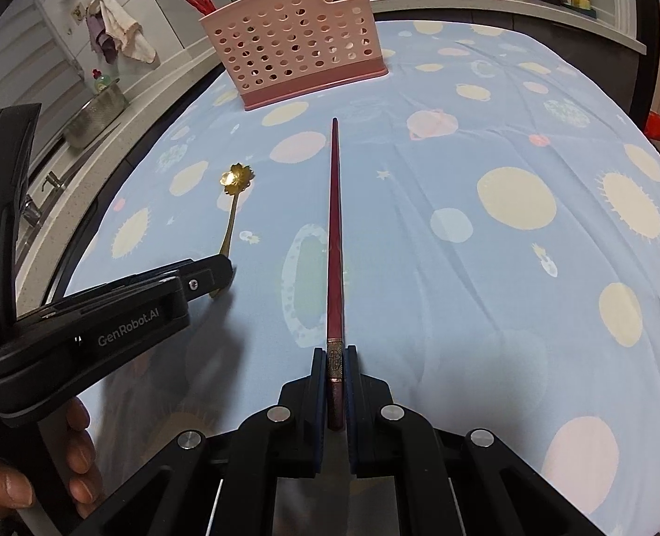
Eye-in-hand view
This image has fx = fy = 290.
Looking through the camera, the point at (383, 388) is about 4 inches away.
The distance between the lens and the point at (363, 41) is 10 inches.
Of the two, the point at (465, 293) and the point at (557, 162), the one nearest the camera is the point at (465, 293).
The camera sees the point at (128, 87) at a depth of 27 inches.
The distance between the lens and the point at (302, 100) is 11 inches.
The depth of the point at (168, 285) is 4 inches.
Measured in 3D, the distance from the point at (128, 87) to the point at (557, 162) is 47 inches.
